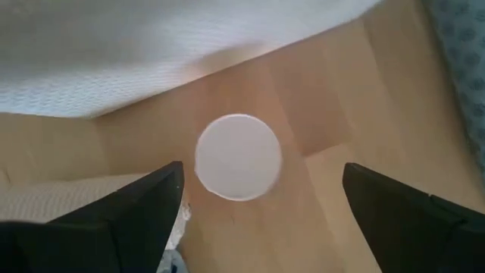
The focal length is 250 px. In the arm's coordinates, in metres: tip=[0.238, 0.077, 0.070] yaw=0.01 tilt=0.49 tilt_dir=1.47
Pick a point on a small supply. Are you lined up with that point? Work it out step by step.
Small supply: at (239, 157)
Where the gripper would land: (259, 176)
Error right in the image ~ -0.012 m
Error up in the image ~ 0.010 m
Image right, in the arm's axes = (cos(yaw), sin(yaw)) = (cos(0.01), sin(0.01)) = (1.000, 0.010)
Image up, in the arm's axes = (-sin(yaw), cos(yaw)) = (-0.010, 1.000)
Move = error right * image right + error up * image up = -0.012 * (1.000, 0.010) + 0.010 * (-0.010, 1.000) = (-0.012, 0.010) m
Goal = tip + move = (0.238, 0.077) + (-0.012, 0.010) = (0.226, 0.087) m
Distance to move = sqrt((-0.012)**2 + 0.010**2) = 0.016 m
Lined up (within 0.02 m)? 0.016 < 0.02, so yes
